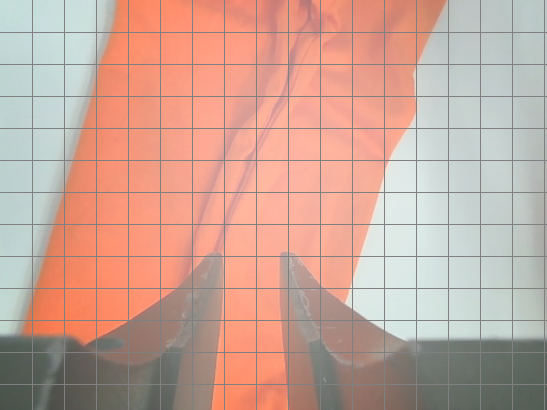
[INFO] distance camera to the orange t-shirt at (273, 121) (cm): 25.3
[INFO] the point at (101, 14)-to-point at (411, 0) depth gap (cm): 7.0
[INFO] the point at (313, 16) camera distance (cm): 26.1
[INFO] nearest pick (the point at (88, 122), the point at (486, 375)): point at (486, 375)
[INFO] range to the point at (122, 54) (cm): 23.4
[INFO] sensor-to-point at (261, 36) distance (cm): 26.1
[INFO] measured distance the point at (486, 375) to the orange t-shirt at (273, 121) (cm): 23.1
